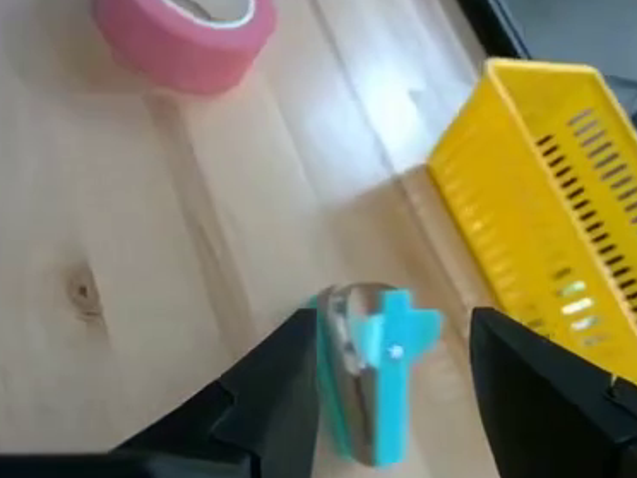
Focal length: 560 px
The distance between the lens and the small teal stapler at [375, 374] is 0.157m.
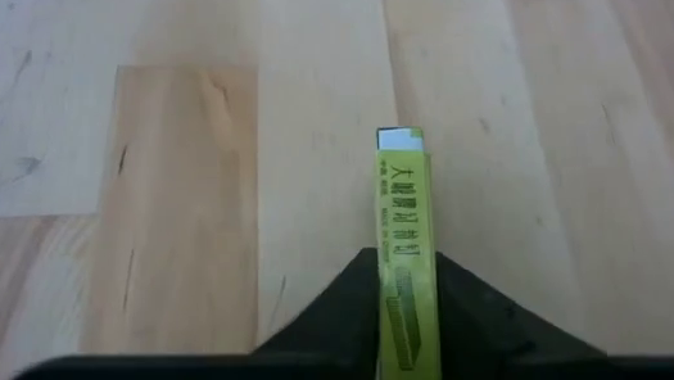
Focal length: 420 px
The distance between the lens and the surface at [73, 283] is 0.143m.
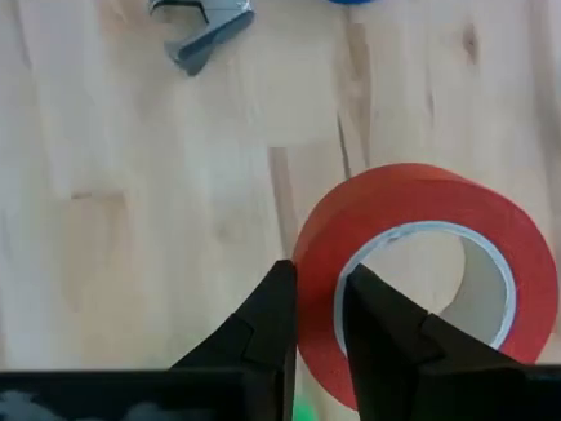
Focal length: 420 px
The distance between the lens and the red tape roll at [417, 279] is 0.256m.
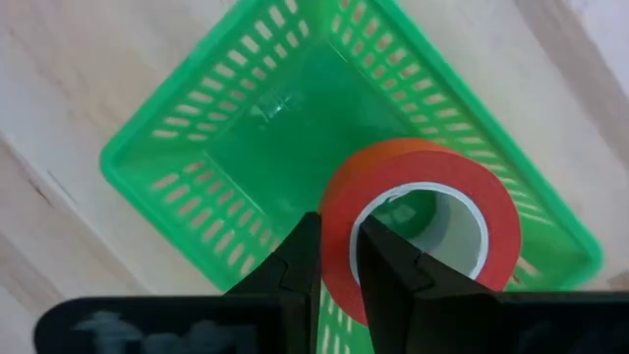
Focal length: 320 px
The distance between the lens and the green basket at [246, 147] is 0.163m.
